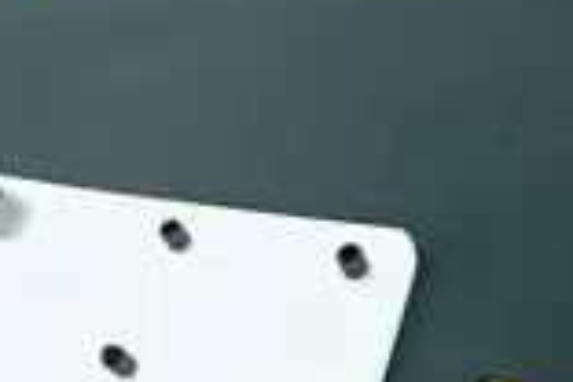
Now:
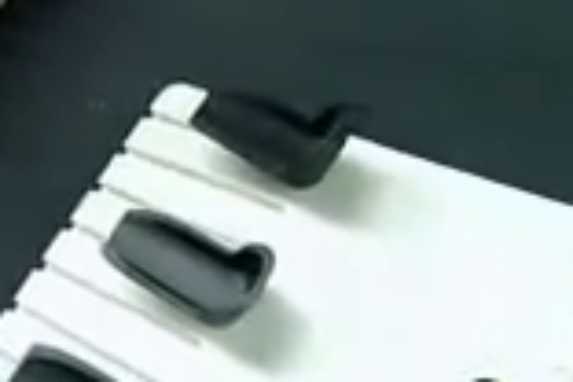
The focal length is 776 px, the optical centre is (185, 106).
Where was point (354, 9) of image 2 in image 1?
[41, 84]
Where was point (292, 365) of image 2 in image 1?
out of view
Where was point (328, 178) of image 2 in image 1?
out of view
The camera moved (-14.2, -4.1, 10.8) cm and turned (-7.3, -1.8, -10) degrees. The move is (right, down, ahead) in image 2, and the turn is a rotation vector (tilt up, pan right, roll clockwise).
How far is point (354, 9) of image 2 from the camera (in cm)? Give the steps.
Same point in image 1: (41, 84)
Lens distortion: small
With the camera's turn undone = (41, 84) rotated by (7.3, 1.8, 10) degrees = (79, -38)
Parallax in x = 79 - 354 = -275 px
Pixels from centre = 79 - 185 = -106 px
Depth = (focal length · move right - pixels from centre · move ahead) / parallax = (776 · (-14.2) - (-106) · 10.8) / (-275) = (-11019.2 - (-1144.8)) / (-275) = -9874.4 / (-275) = 35.9 cm
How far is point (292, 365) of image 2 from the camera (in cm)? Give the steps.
Same point in image 1: out of view, so can't triangulate
Depth by eye ≈ 24.8 cm
